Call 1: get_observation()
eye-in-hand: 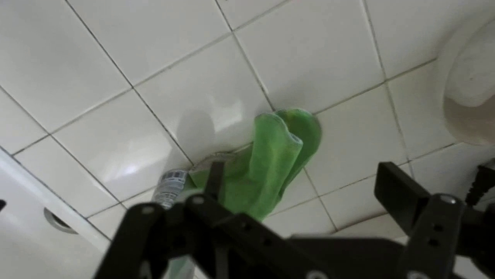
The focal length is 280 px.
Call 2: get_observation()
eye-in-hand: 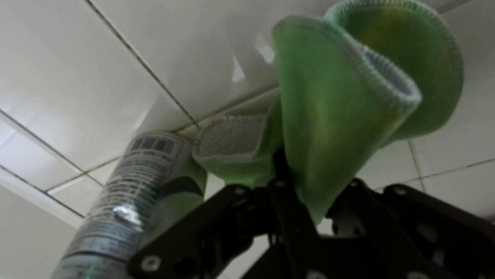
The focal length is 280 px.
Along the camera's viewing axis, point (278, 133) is 157 millimetres out.
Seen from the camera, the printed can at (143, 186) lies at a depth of 151 millimetres.
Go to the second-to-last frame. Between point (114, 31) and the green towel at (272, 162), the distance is 182 millimetres.
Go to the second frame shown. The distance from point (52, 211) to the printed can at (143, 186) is 180 millimetres.
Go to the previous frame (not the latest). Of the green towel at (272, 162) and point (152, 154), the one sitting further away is point (152, 154).
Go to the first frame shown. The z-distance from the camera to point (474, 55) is 251 millimetres.
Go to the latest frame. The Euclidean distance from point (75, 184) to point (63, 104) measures 86 millimetres.
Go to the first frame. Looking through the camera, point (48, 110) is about 287 millimetres away.
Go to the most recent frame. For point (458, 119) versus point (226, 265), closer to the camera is point (226, 265).
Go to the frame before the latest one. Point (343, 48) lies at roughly 264 millimetres from the camera.
